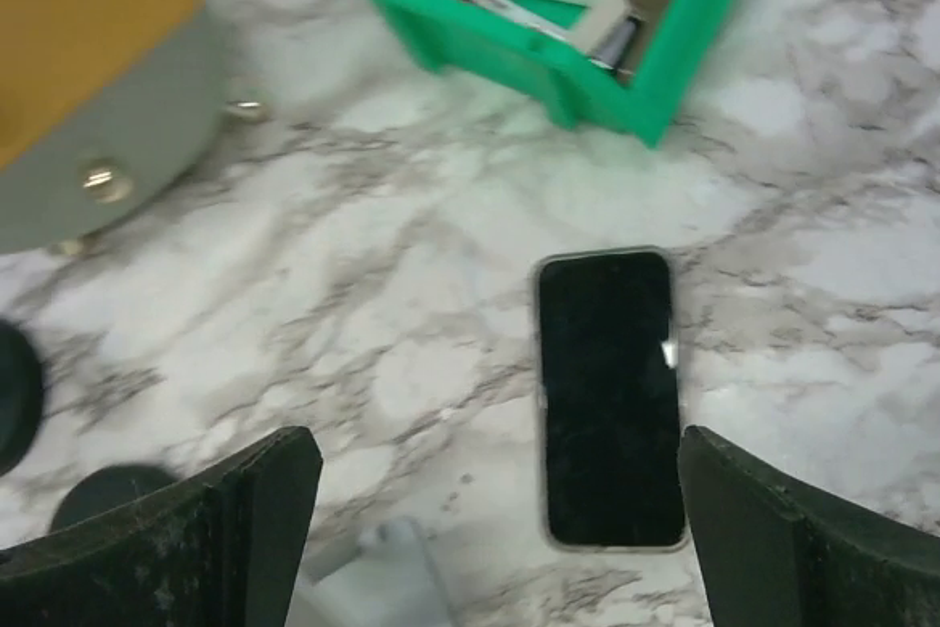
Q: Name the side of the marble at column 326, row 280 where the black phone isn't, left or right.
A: left
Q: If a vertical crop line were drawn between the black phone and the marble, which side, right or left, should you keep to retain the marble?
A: left
